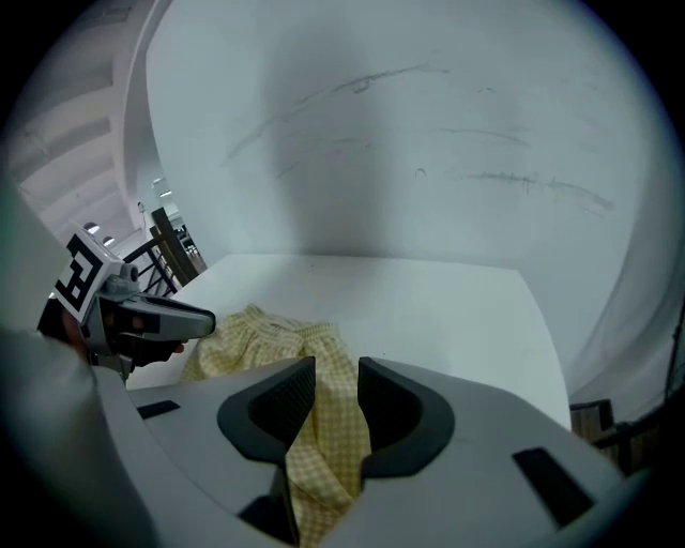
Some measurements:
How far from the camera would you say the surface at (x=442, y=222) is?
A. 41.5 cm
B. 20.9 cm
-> B. 20.9 cm
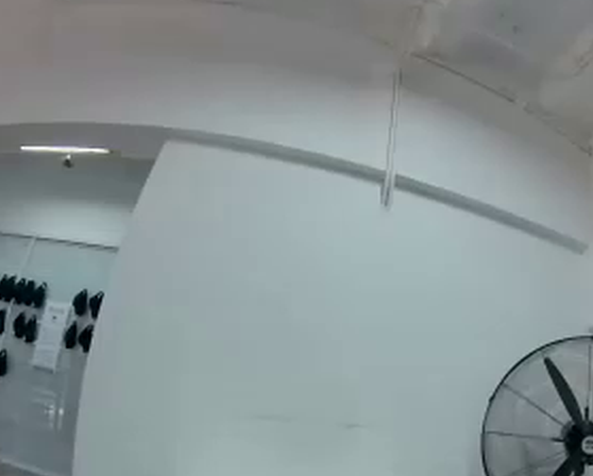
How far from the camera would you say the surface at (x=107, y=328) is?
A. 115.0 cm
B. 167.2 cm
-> A. 115.0 cm
